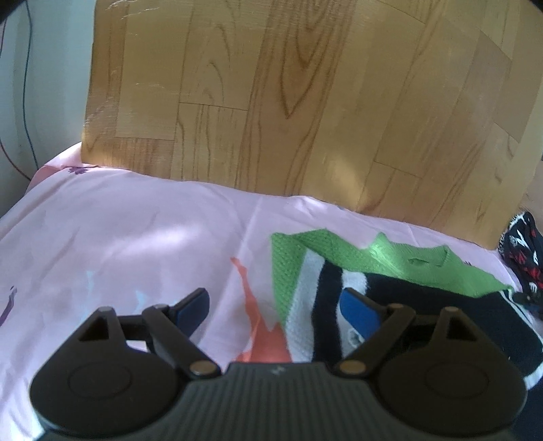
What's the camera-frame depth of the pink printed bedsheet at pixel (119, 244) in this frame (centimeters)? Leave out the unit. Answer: 19.7
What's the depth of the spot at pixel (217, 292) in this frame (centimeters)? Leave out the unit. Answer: 18.9
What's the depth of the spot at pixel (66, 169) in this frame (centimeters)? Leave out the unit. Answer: 25.4
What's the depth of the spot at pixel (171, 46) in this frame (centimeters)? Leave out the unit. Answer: 21.7
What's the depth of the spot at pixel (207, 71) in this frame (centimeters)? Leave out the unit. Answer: 24.3
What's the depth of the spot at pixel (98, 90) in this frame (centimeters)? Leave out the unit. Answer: 23.3
